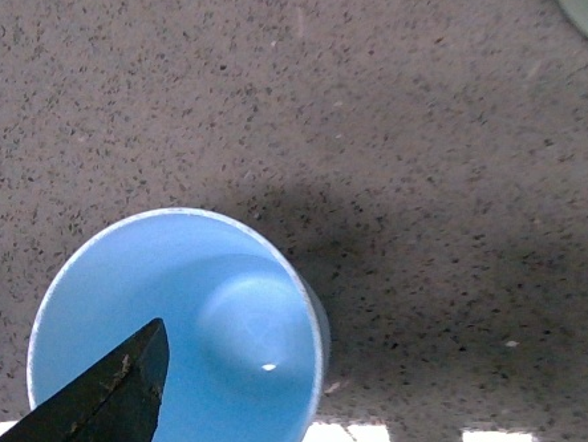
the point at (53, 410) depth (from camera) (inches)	3.0
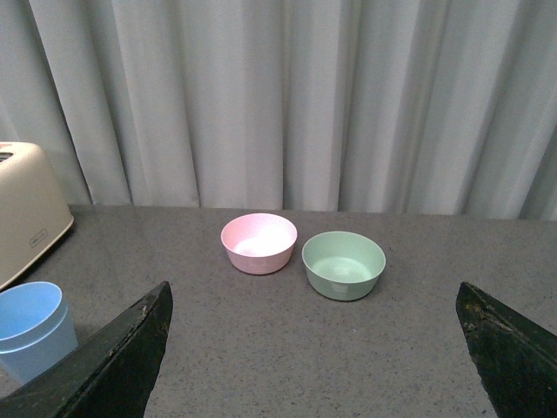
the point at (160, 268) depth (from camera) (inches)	21.4
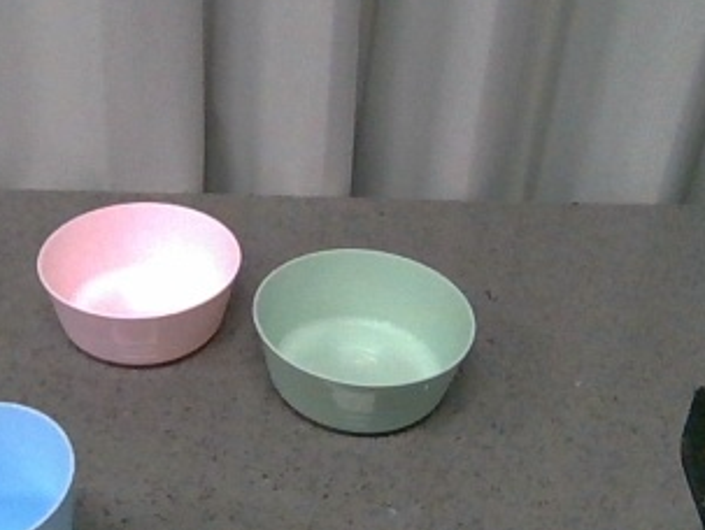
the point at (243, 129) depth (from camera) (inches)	27.5
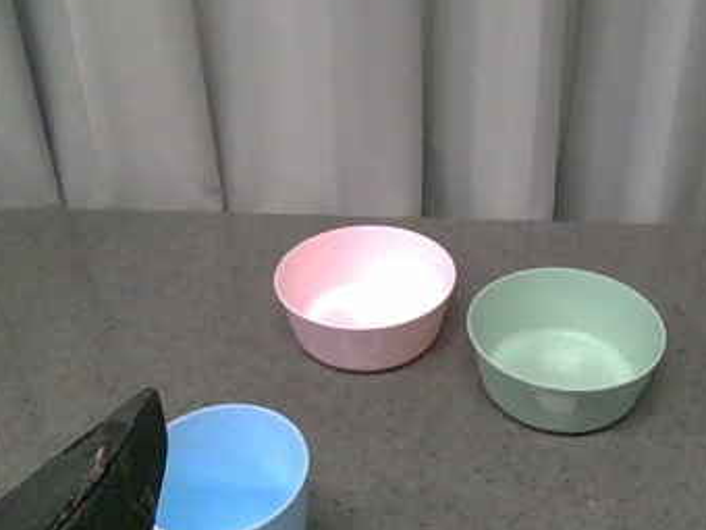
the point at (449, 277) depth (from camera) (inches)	21.7
